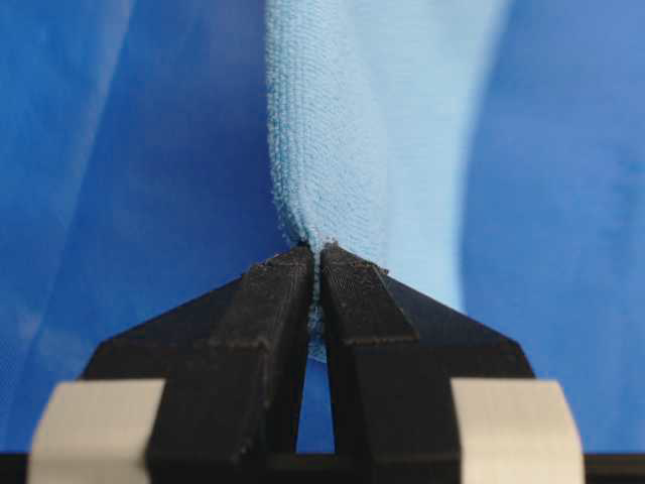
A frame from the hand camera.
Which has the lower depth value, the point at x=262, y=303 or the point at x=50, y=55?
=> The point at x=262, y=303 is nearer the lens.
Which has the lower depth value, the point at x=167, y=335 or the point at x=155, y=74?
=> The point at x=167, y=335 is nearer the lens.
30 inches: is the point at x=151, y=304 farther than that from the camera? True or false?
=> false
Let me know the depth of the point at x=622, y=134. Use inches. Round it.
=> Its depth is about 12 inches.
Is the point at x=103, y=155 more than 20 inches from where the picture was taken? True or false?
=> false
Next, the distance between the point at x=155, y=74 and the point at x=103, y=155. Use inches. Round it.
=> roughly 2 inches
